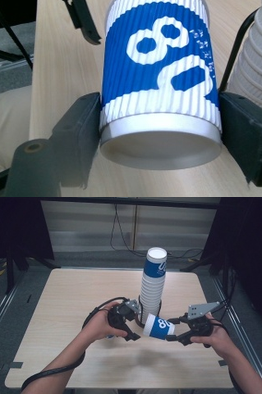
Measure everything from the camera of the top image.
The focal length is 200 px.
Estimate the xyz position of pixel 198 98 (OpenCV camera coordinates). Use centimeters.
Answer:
(2.6, 0.0, 7.5)

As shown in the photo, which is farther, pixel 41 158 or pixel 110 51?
pixel 110 51

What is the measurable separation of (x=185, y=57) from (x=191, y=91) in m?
0.01

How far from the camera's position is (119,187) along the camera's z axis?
221 millimetres

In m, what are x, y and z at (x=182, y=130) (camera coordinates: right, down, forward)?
(0.018, 0.011, 0.069)

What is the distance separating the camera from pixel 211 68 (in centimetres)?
8.5

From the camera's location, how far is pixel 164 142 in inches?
3.05

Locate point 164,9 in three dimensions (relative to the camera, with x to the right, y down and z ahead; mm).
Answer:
(15, -38, 85)

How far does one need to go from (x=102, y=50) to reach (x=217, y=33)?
21.2 centimetres

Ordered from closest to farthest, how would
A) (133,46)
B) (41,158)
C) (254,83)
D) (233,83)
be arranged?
1. (41,158)
2. (133,46)
3. (254,83)
4. (233,83)

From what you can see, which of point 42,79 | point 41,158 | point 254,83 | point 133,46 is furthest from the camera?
point 42,79

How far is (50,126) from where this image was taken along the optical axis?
27.7 cm

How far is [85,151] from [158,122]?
0.093ft

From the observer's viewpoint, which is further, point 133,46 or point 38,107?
point 38,107

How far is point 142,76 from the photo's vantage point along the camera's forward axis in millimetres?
77

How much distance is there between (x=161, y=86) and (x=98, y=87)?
0.24m

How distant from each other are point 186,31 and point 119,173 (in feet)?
0.62

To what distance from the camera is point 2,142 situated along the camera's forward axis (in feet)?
1.21

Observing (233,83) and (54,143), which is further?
(233,83)

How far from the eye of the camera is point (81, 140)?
0.07m

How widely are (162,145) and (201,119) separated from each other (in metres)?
0.02

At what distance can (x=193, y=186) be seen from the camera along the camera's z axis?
21.1cm

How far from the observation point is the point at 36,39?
41.0cm
